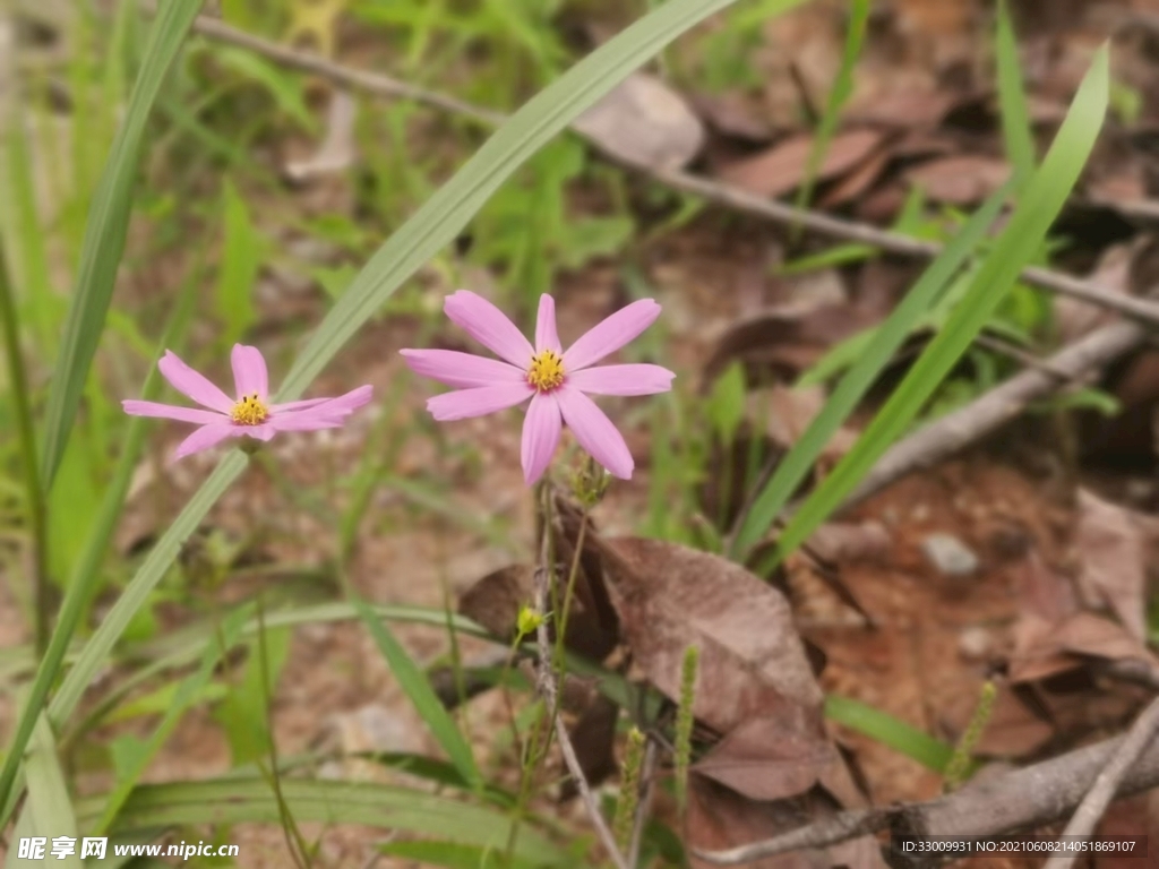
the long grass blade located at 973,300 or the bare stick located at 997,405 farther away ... bare stick
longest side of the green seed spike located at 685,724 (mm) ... 38
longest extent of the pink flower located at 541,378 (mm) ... 56
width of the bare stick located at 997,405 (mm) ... 10
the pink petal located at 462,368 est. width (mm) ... 7
